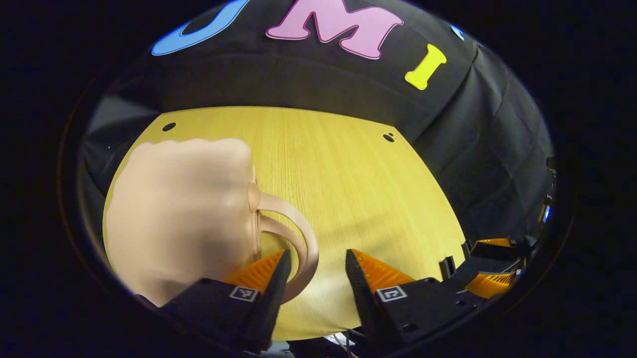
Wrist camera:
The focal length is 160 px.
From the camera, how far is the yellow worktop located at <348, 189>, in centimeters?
The depth is 37.0 centimeters.
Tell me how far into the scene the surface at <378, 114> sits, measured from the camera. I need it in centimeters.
59.2 centimeters.
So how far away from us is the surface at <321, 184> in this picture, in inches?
14.1 inches or so.
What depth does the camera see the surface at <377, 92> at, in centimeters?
Around 48.5 centimeters.
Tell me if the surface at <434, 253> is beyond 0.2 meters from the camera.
Yes
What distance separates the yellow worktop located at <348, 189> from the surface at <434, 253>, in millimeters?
The distance is about 336 millimeters.
